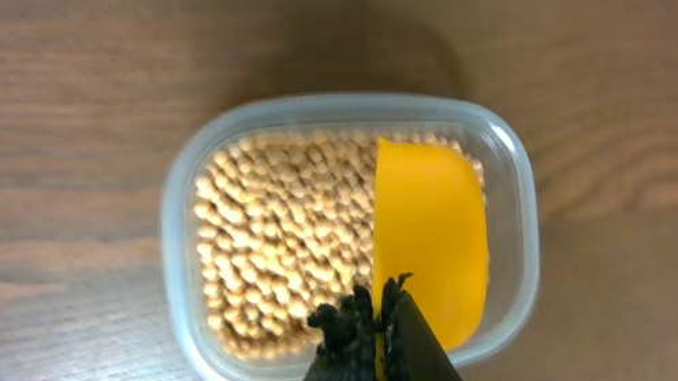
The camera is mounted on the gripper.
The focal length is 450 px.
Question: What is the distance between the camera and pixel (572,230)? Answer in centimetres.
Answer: 30 cm

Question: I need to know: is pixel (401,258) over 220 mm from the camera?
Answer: no

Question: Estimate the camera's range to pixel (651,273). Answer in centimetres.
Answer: 32 cm

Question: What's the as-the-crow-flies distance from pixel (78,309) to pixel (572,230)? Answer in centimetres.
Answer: 30 cm

